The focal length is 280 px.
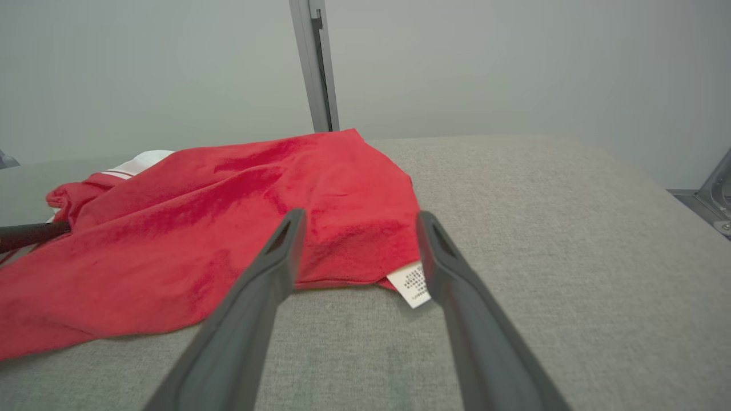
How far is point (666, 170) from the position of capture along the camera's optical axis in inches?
27.04

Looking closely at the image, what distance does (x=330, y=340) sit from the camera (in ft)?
0.57

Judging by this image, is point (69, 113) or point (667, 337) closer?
point (667, 337)

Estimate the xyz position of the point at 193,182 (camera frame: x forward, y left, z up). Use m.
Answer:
(0.258, 0.158, 0.018)

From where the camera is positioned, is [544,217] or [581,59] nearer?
[544,217]

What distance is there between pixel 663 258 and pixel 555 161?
0.489ft

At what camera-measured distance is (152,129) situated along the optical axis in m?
0.71

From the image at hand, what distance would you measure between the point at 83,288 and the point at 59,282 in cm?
2.0

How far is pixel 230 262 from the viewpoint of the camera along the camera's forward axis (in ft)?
0.65

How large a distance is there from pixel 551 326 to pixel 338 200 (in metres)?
0.17

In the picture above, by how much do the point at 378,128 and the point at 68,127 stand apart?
0.84 m

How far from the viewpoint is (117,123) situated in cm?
70.6

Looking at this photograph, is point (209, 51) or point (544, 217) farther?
point (209, 51)

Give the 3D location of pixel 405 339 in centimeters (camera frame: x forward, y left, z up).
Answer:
(17.2, -2.6, -8.6)

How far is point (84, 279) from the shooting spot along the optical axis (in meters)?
0.19

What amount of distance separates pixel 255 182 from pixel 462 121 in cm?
53.9

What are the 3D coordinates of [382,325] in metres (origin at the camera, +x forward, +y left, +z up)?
(0.179, -0.012, -0.079)

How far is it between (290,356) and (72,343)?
0.15 metres

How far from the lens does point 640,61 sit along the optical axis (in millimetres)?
542

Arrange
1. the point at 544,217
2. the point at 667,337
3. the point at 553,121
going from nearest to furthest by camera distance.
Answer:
the point at 667,337, the point at 544,217, the point at 553,121

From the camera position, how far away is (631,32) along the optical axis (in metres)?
0.51

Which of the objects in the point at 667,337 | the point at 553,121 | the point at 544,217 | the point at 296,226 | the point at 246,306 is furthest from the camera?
the point at 553,121

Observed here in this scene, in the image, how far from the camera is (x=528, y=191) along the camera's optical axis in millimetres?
278
